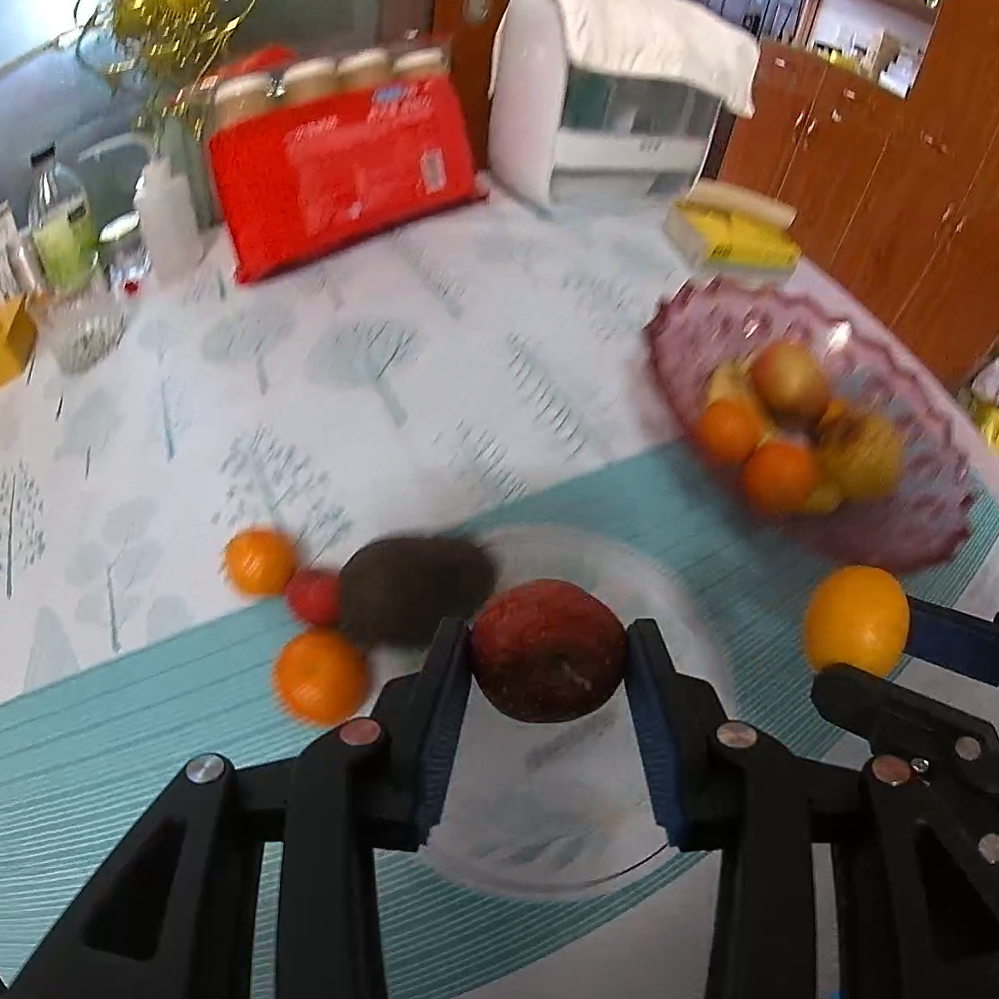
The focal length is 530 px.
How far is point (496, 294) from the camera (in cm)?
44.6
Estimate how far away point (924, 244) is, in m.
1.290
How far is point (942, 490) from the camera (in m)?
0.311
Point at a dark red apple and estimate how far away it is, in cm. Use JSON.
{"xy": [548, 648], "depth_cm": 10.8}
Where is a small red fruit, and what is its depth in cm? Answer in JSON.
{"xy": [312, 597], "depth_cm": 23.6}
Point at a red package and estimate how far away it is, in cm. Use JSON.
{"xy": [341, 169], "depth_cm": 39.9}
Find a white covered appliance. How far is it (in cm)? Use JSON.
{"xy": [621, 92], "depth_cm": 44.6}
